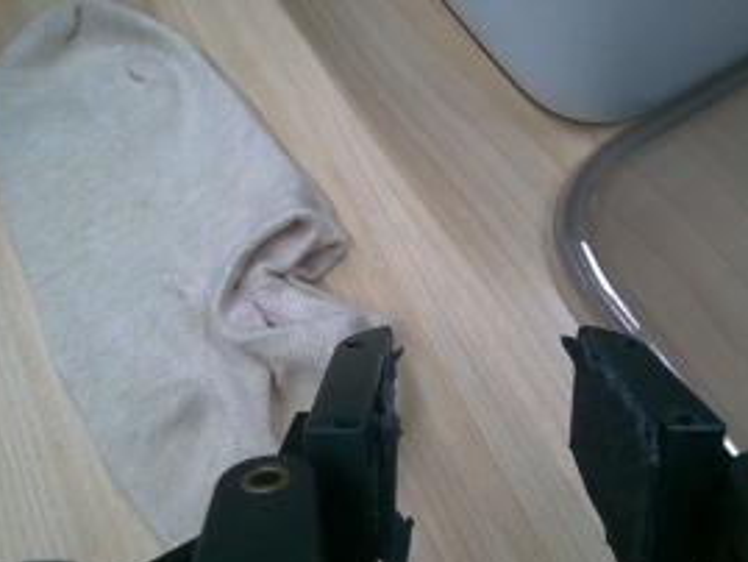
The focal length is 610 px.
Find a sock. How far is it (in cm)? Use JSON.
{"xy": [134, 235], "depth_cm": 18.2}
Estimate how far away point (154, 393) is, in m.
0.166
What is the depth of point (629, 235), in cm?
17.0
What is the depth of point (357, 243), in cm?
17.7
